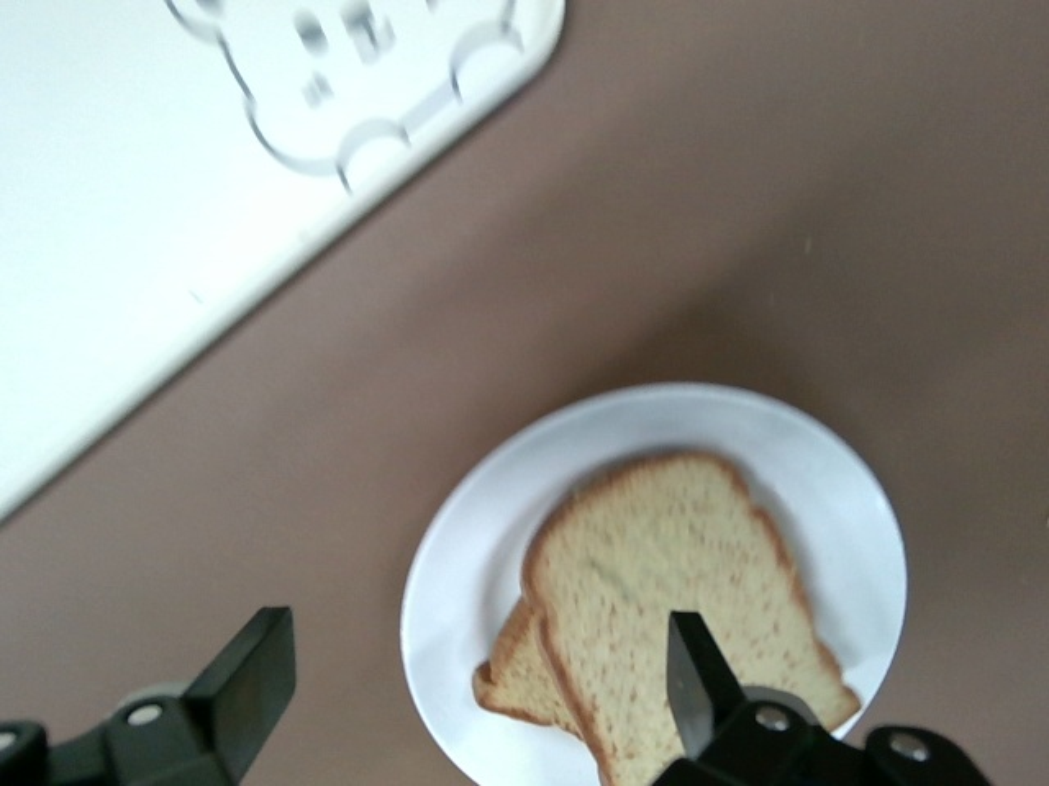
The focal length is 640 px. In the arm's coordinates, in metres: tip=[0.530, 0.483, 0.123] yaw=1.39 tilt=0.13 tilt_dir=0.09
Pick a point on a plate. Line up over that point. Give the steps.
Plate: at (828, 503)
Where the gripper would land: (491, 486)
Gap right in the image ≈ 0.144 m
Gap up in the image ≈ -0.014 m
Image right, in the arm's axes = (cos(yaw), sin(yaw)) = (cos(1.39), sin(1.39)) = (0.180, 0.984)
Image up, in the arm's axes = (-sin(yaw), cos(yaw)) = (-0.984, 0.180)
Move = gap right · image right + gap up · image up = 0.144 · (0.180, 0.984) + (-0.014) · (-0.984, 0.180) = (0.040, 0.139) m
New position = tip + move = (0.530, 0.483) + (0.040, 0.139) = (0.570, 0.622) m
Length of the move = √(0.040² + 0.139²) = 0.145 m
Lined up before the move (within 0.02 m)? 0.145 ≥ 0.02, so no
